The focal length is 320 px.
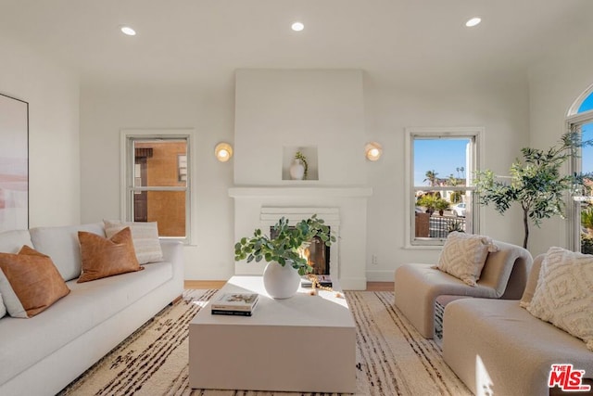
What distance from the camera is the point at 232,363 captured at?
1.77 m

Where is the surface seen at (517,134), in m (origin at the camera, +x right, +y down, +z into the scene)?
(2.82, -0.80, 4.10)

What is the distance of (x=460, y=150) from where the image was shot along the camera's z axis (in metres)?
4.26

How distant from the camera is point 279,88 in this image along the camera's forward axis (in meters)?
3.89

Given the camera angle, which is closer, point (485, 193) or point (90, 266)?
point (90, 266)

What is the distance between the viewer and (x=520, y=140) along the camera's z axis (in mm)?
4098

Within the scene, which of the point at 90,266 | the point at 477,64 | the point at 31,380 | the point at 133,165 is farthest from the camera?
the point at 133,165

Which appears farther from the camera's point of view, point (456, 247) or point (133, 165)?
point (133, 165)

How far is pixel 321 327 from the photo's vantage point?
1756mm

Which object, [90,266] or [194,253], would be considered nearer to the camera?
[90,266]

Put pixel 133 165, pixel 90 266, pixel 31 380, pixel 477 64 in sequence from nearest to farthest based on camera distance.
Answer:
1. pixel 31 380
2. pixel 90 266
3. pixel 477 64
4. pixel 133 165

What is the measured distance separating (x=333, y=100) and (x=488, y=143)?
2.10 metres

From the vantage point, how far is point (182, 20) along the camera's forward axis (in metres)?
2.87

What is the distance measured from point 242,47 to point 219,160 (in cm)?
147

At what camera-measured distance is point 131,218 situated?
4.37 meters

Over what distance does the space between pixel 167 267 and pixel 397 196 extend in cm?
287

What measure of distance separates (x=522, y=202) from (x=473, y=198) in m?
0.87

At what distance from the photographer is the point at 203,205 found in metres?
4.26

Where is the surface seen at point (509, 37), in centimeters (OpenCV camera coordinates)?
(209, -158, 316)

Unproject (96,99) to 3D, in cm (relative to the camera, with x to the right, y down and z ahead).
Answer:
(-264, -130, 425)

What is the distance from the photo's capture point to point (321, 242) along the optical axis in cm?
391

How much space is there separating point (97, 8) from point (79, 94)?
1.91 metres

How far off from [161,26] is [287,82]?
4.85 ft
